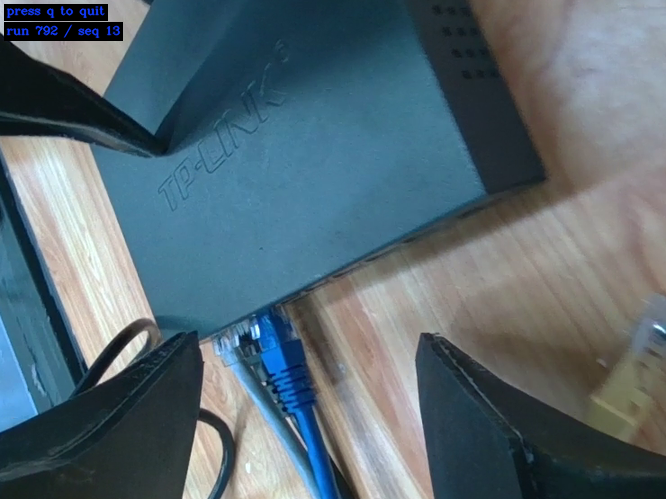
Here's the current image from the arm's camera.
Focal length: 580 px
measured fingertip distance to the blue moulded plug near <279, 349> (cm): 4
